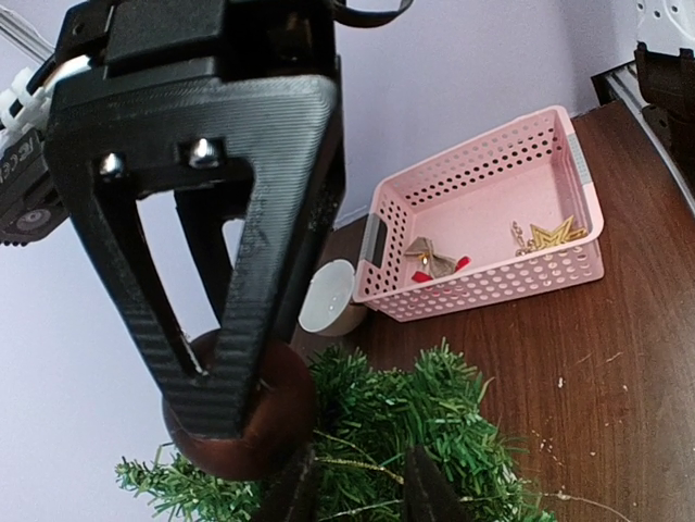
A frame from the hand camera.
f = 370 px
How far does the point at (390,439) lie from the point of view of this shot? Roughly is fine. -> Approximately 6 in
How far does the point at (621,233) lie from the point of view of this shot? Roughly is fine. -> Approximately 13 in
How far does the point at (414,109) lie from the point of view of this shot? Roughly is fine. -> Approximately 22 in
